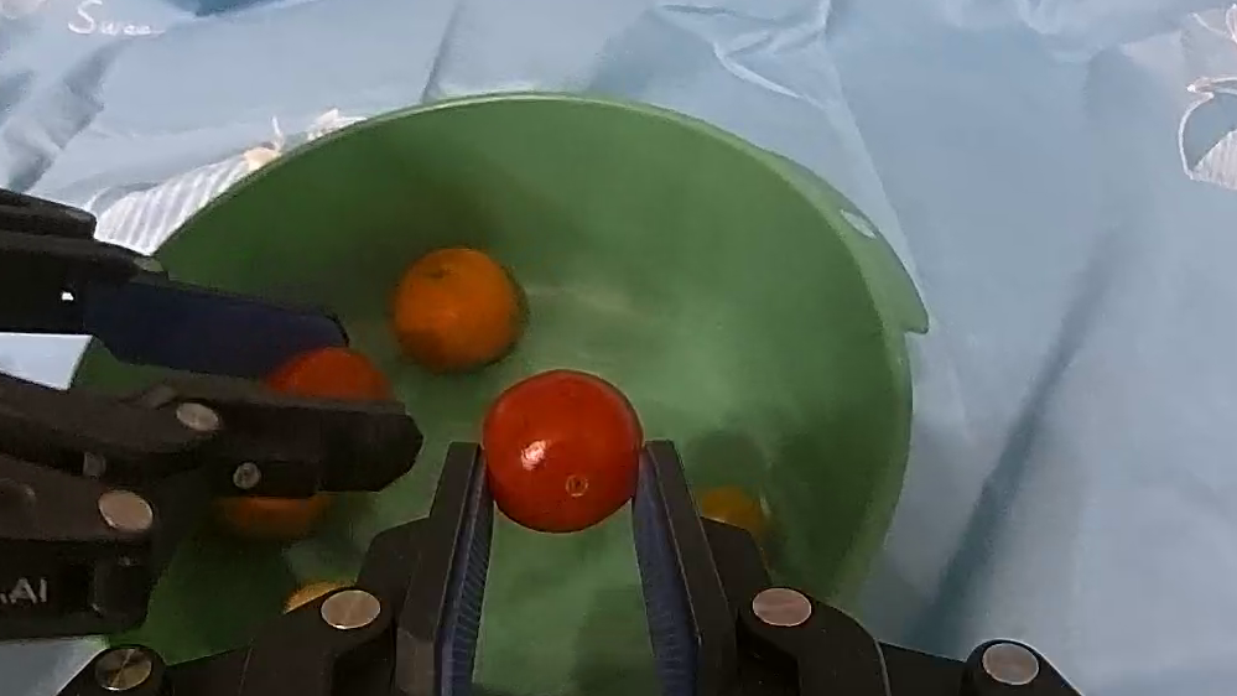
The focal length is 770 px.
true width of the small red tomato at <562, 439>: 0.9 in
lens-to-small red tomato at <562, 439> distance: 4.4 in
the small orange at <458, 310> breadth: 1.7 in
measured distance the small red tomato at <562, 439> to the green bowl at <686, 265>: 5.2 in
